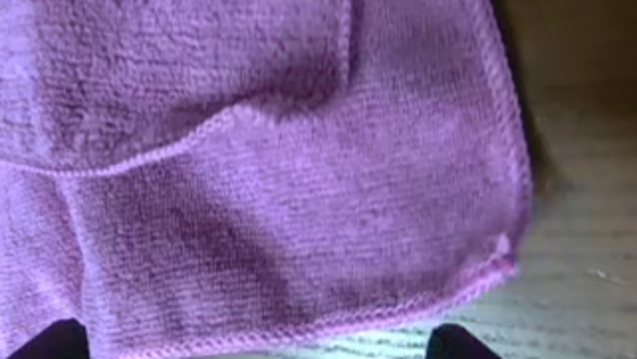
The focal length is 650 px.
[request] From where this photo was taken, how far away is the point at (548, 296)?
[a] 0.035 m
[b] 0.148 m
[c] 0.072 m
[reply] [b] 0.148 m
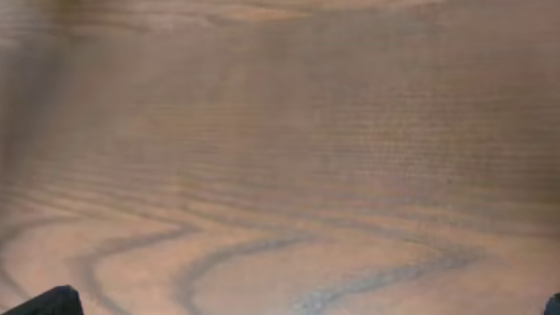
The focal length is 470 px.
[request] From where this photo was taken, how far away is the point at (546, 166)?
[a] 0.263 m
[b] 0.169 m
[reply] [a] 0.263 m
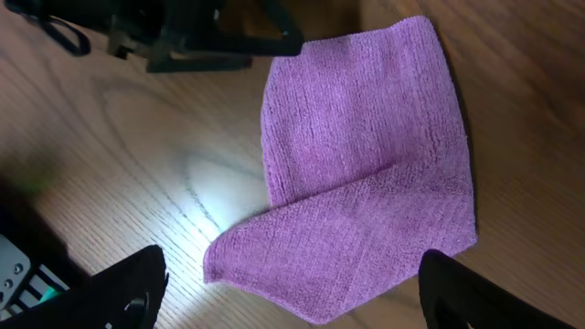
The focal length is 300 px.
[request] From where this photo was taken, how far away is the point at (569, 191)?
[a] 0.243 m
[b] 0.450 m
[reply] [a] 0.243 m
